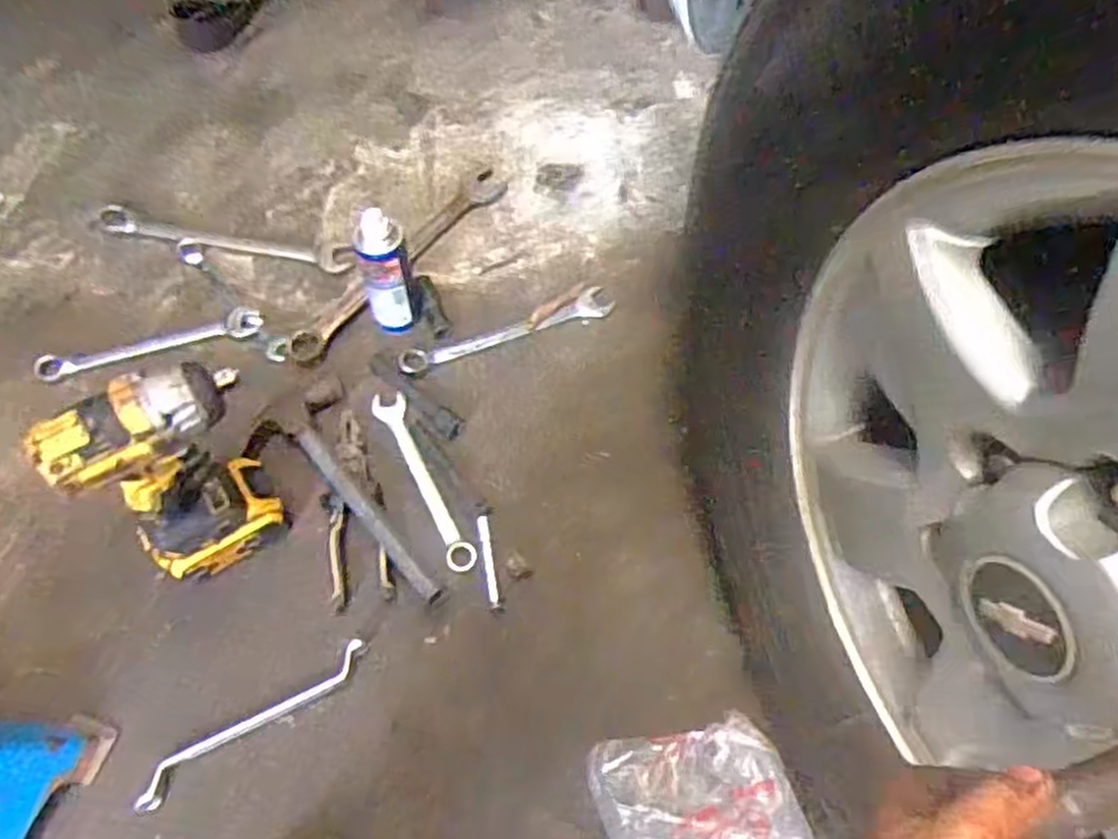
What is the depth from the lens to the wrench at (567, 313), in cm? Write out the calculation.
Edge pixels: (397, 365), (609, 299)
Actual span across the line of sight ~ 25.1 cm
Span in the image = sqrt((609 - 397)**2 + (365 - 299)**2) = 222 px
Focal length ~ 780 px
Depth = focal length * actual span / span in the image = 780 * 25.1 / 222 = 88.2 cm
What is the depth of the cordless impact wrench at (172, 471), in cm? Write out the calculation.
Edge pixels: (46, 482), (239, 373)
Actual span across the line of sight ~ 18.4 cm
Span in the image = sqrt((239 - 46)**2 + (482 - 373)**2) = 222 px
Depth = focal length * actual span / span in the image = 780 * 18.4 / 222 = 64.6 cm
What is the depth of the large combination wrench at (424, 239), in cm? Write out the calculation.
Edge pixels: (287, 361), (496, 174)
Actual span across the line of sight ~ 32.6 cm
Span in the image = sqrt((496 - 287)**2 + (361 - 174)**2) = 280 px
Depth = focal length * actual span / span in the image = 780 * 32.6 / 280 = 90.8 cm
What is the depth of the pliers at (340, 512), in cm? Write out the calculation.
Edge pixels: (349, 409), (337, 613)
Actual span across the line of sight ~ 19.9 cm
Span in the image = sqrt((349 - 337)**2 + (613 - 409)**2) = 204 px
Depth = focal length * actual span / span in the image = 780 * 19.9 / 204 = 76.1 cm
